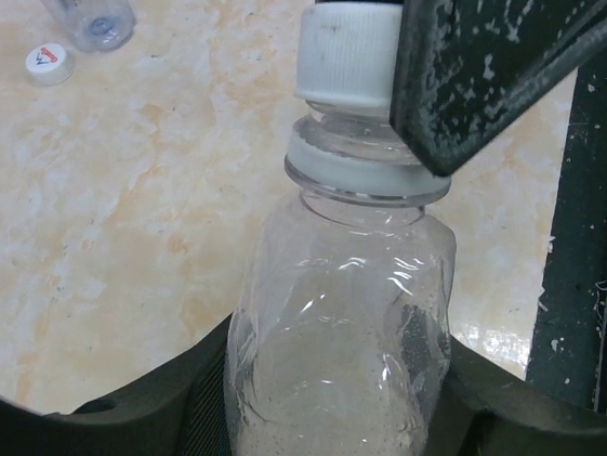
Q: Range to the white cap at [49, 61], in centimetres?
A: I'd say 34.7 cm.
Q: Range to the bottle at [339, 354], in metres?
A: I'd say 0.088 m.
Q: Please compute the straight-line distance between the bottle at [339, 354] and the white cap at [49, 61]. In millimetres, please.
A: Close to 373 mm.
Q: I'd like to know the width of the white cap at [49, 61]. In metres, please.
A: About 0.031 m across.
